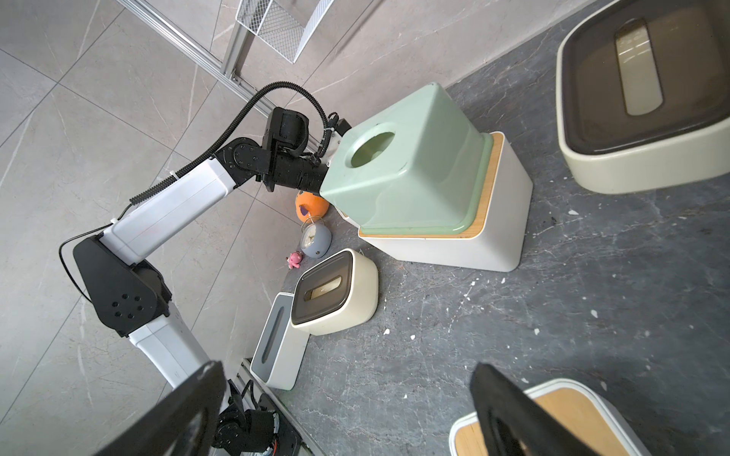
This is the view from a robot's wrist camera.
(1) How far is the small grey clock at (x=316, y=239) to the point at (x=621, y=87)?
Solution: Roughly 564 mm.
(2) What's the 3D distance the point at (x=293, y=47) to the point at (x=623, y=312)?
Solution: Roughly 671 mm.
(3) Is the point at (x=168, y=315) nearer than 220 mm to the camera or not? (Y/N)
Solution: N.
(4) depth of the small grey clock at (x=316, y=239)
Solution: Roughly 660 mm.
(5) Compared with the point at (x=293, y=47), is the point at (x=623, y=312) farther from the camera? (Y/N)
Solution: N.
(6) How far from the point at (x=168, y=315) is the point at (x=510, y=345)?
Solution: Roughly 464 mm.
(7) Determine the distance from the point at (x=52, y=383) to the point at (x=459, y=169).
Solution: Roughly 895 mm.
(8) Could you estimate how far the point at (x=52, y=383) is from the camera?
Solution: Roughly 554 mm.
